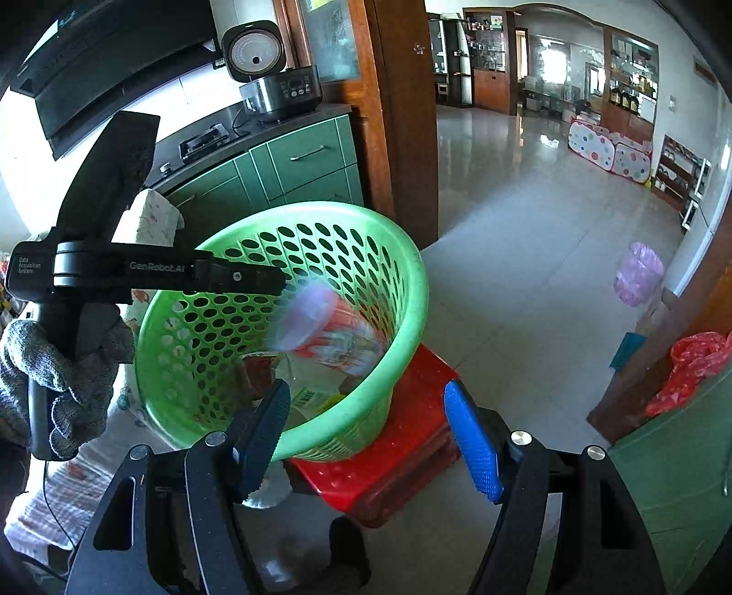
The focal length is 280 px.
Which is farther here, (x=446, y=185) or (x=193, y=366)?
(x=446, y=185)

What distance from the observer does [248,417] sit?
0.275 ft

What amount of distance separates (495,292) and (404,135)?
75.6 cm

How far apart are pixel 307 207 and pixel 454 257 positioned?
1.152 metres

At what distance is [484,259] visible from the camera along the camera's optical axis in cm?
128.6

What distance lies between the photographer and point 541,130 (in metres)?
2.856

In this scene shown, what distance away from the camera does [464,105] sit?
12.332 ft

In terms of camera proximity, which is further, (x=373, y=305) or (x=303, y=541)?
(x=303, y=541)

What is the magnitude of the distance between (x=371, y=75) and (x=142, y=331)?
0.972m

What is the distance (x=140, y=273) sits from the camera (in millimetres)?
97

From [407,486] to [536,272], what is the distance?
1170 mm

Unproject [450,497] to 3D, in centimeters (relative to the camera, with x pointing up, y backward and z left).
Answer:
(-54.0, -66.4, -24.9)

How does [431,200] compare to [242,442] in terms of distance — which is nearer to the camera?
[242,442]

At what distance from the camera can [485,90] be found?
3360 mm

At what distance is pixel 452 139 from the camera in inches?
99.43

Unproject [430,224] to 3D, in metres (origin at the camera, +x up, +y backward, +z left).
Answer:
(0.425, -1.296, -0.318)

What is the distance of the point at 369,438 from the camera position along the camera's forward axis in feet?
1.054

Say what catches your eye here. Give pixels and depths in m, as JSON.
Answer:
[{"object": "red stool", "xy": [389, 467], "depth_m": 0.338}]
